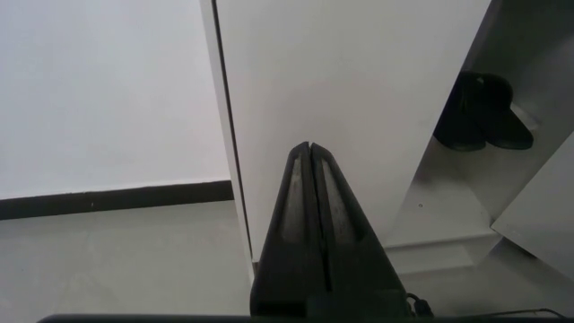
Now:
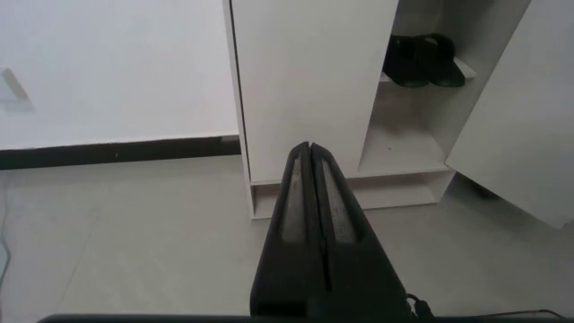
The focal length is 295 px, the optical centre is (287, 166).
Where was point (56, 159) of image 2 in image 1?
[20, 210]
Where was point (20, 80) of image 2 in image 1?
out of view
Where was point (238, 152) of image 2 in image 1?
[236, 199]
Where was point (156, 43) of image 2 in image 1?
[132, 81]
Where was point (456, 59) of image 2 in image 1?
[512, 106]
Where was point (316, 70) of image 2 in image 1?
[341, 143]
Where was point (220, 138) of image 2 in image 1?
[214, 184]
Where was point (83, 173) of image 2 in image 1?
[52, 227]
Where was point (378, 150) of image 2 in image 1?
[407, 208]
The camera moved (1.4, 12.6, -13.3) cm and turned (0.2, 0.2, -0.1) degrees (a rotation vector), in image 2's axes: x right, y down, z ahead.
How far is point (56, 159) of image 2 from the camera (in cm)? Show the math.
Same point in image 1: (20, 210)
Lens distortion: small
Corrected for the turn = (20, 210) rotated by (-0.2, -0.2, 0.1) degrees = (18, 211)
Shift in y = 211 - 159 = 52 px
Pixels from centre = 211 - 166 = 45 px
Depth = (focal length * move down - pixels from centre * move ahead) / shift = (295 * 12.6 - 45 * (-13.3)) / 52 = (3717 - (-598.5)) / 52 = 4315.5 / 52 = 83.0 cm
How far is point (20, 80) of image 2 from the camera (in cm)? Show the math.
Same point in image 1: out of view, so can't triangulate
Depth: about 67.5 cm
